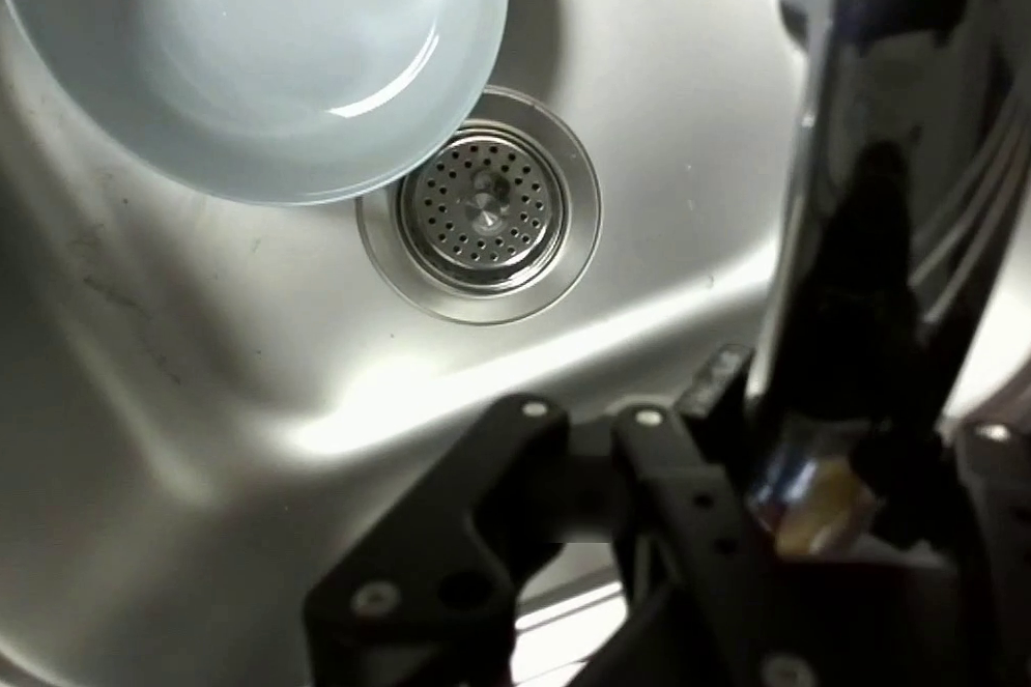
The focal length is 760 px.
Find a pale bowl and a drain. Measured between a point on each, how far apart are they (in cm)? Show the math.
Pale bowl: pixel (264, 66), depth ≈ 35.0 cm
Drain: pixel (482, 202), depth ≈ 38.6 cm
Gap in the image plane ≈ 11.1 cm
Depth gap = 38.6 − 35.0 = 3.6 cm
Straight-line distance = √(gap in the image plane² + depth gap²) = √(11.1² + 3.6²) = 11.7 cm
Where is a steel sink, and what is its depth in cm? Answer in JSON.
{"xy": [650, 76], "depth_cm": 37.4}
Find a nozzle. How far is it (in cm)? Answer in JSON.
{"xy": [922, 138], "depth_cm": 9.4}
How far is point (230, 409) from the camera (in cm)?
40.2
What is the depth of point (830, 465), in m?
0.12
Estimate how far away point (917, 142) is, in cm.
9.4
